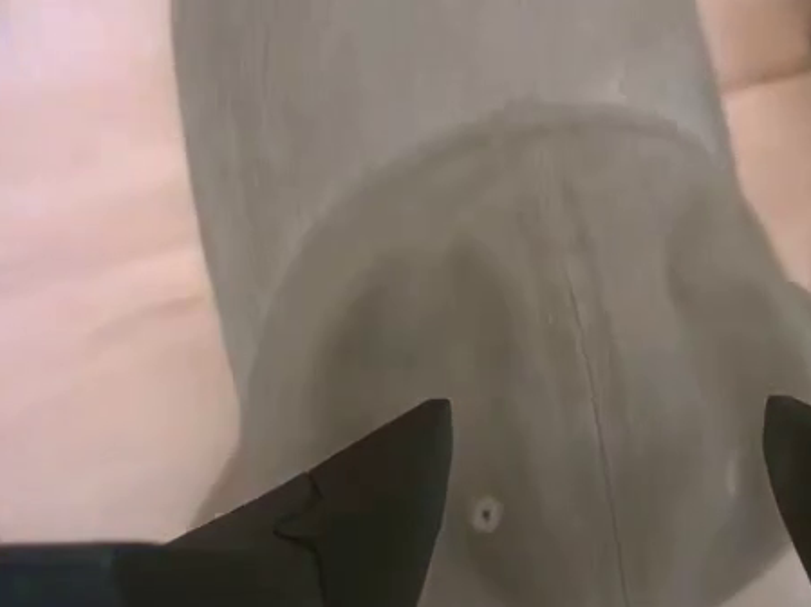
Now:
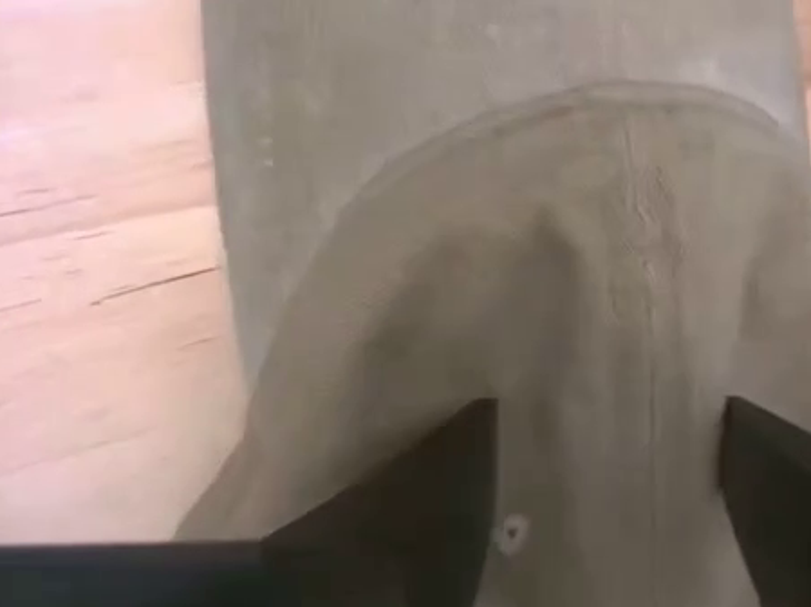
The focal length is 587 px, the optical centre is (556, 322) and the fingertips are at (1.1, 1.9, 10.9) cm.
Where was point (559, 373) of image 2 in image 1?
[501, 369]
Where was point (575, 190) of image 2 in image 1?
[493, 208]
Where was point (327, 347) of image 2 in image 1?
[298, 354]
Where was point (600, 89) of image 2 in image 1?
[513, 116]
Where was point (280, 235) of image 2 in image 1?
[253, 268]
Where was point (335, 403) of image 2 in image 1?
[308, 401]
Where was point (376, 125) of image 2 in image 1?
[326, 165]
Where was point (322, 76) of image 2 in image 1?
[280, 129]
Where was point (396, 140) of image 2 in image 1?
[341, 178]
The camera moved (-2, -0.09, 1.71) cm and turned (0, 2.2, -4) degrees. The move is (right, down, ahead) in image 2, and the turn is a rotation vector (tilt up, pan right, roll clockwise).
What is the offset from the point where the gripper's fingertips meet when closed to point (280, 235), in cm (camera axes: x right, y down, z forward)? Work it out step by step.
Same point in image 1: (253, 268)
Lens distortion: small
Without the rotation = (253, 268) rotated by (0, -2.2, 4) degrees = (229, 245)
Parallax in x = 229 - 280 = -51 px
Pixels from centre = 229 - 556 = -327 px
Depth = (focal length * move right - pixels from centre * move ahead) / parallax = (587 * (-2) - (-327) * 1.71) / (-51) = (-1174 - (-559.17)) / (-51) = -614.83 / (-51) = 12.1 cm
Right of the camera = (x - centre x) * depth / focal length = (280 - 556) * 12.1 / 587 = -5.7 cm
Down from the camera = (y - centre y) * depth / focal length = (235 - 322) * 12.1 / 587 = -1.8 cm
Offset = (right, down, depth) - fingertips = (-5.7, -1.8, 12.1) - (1.1, 1.9, 10.9) = (-6.8, -3.7, 1.2) cm
If I closed now, would that point be between the fingertips? no
